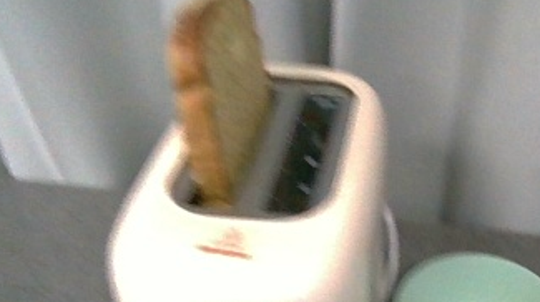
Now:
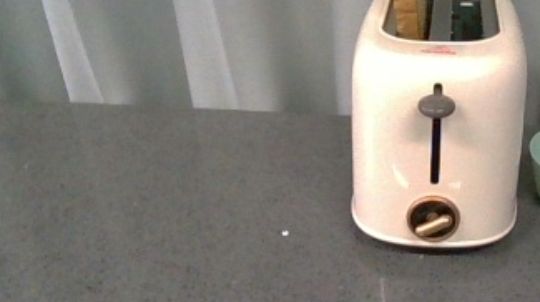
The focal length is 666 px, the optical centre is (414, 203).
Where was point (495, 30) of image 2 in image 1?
[328, 190]
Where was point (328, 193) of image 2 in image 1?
out of view
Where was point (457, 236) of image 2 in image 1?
out of view
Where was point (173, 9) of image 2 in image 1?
out of view
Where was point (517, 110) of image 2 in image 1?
out of view
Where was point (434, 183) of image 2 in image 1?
out of view
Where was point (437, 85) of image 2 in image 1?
out of view
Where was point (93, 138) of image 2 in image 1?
out of view
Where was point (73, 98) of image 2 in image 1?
out of view
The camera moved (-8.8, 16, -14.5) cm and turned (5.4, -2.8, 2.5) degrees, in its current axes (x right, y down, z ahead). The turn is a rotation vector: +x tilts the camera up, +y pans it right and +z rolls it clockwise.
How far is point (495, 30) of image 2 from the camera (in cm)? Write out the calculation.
In image 1: (328, 190)
Lens distortion: small
Without the rotation = (328, 190) rotated by (-5.4, 2.8, -2.5) degrees = (362, 256)
Parallax in y = 256 - 30 = 226 px
Pixels from centre = 256 - 203 = 53 px
Depth = (focal length * move down - pixels from centre * move ahead) / parallax = (666 * 16 - 53 * (-14.5)) / 226 = (10656 - (-768.5)) / 226 = 11424.5 / 226 = 50.6 cm
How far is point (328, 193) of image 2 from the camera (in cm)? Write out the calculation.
In image 1: out of view, so can't triangulate
Depth by eye ~ 61.7 cm
